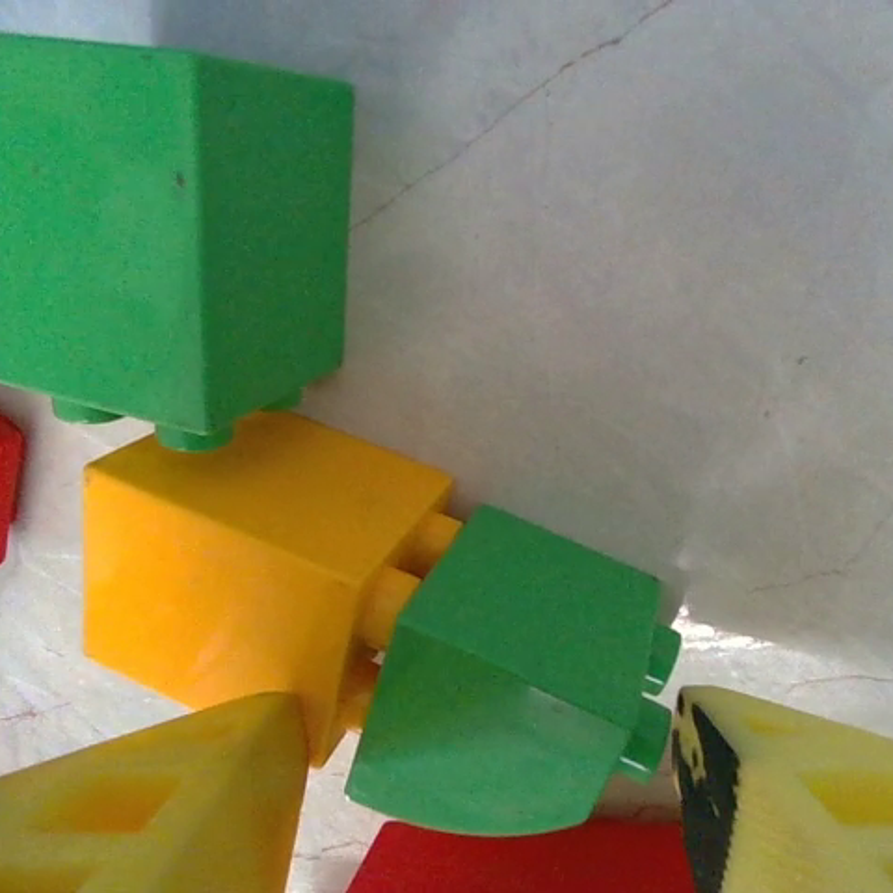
Operator: To bring the yellow brick at pixel x=246, y=560 into the middle of the view after focusing on the small green brick at pixel x=514, y=672, should I tell the operator to pan right or left?
Robot: left
Operator: To separate the small green brick at pixel x=514, y=672 from the yellow brick at pixel x=246, y=560 by inserting the gripper between them, on which side of the yellow brick at pixel x=246, y=560 does it enter in the image, left or right?
Robot: right
